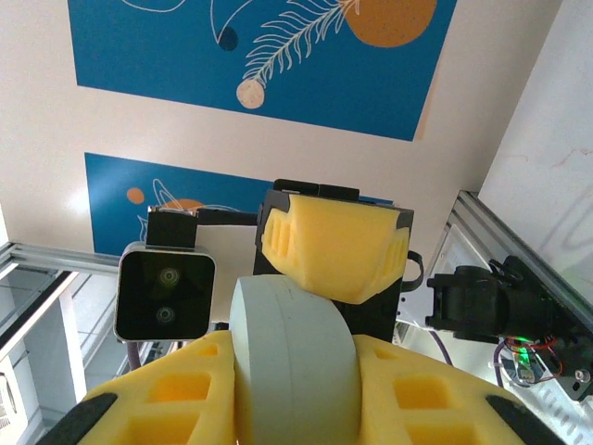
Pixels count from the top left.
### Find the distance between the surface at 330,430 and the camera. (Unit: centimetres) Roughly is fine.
7cm

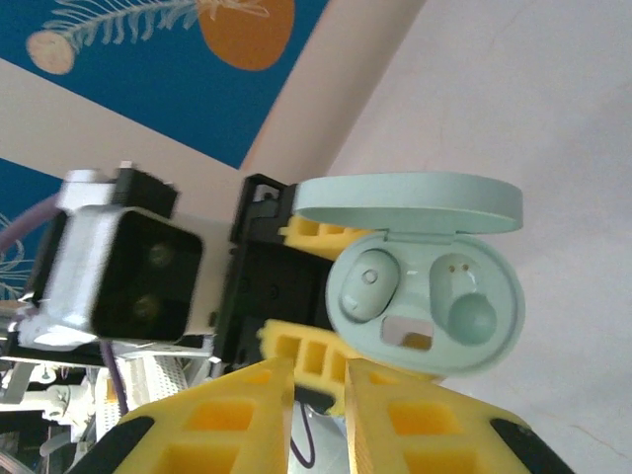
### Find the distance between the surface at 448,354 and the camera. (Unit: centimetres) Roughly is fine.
10cm

